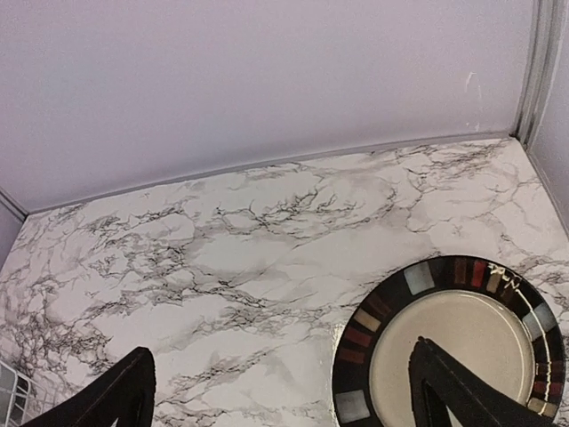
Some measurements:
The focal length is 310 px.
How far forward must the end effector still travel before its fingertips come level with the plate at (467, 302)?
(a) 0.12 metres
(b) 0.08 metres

a

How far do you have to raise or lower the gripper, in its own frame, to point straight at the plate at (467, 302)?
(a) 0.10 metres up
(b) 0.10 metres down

b

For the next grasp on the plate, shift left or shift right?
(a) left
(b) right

b

